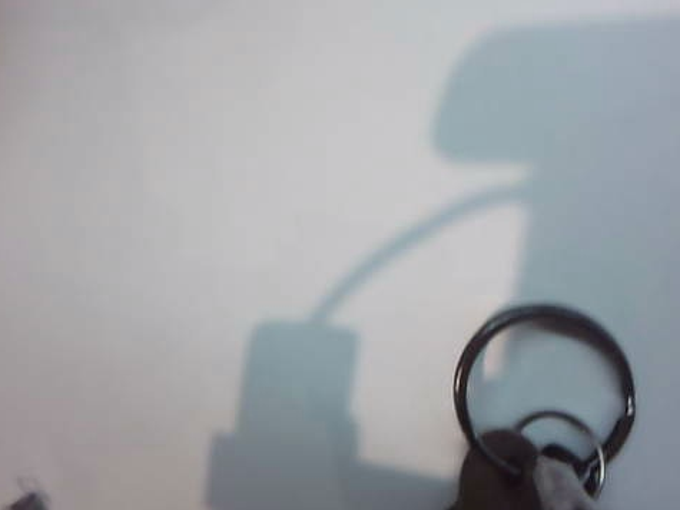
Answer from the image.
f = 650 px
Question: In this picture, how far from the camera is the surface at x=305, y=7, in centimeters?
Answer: 16.6 cm

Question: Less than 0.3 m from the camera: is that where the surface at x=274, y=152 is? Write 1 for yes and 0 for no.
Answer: 1

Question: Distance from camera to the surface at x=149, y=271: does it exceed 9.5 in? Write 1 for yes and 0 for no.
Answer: 0

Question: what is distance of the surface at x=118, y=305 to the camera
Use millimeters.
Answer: 188 mm

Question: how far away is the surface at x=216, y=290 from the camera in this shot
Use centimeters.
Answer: 17.5 cm

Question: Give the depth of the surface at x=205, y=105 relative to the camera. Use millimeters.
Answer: 178 mm

